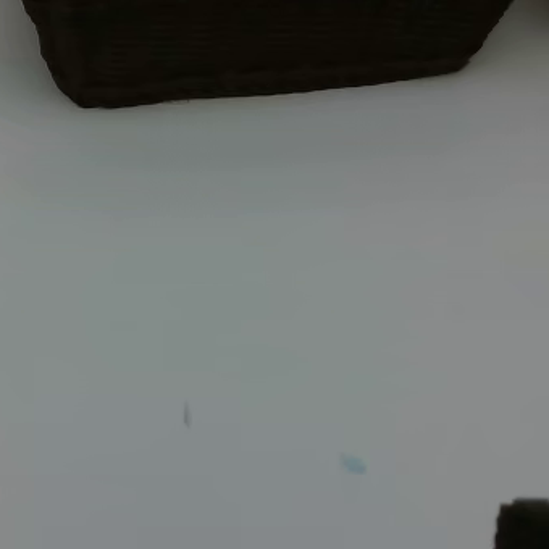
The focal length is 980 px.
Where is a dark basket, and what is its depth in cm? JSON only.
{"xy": [354, 12], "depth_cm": 49.4}
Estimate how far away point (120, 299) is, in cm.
45.4
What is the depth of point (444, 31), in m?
0.516
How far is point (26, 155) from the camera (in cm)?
50.7
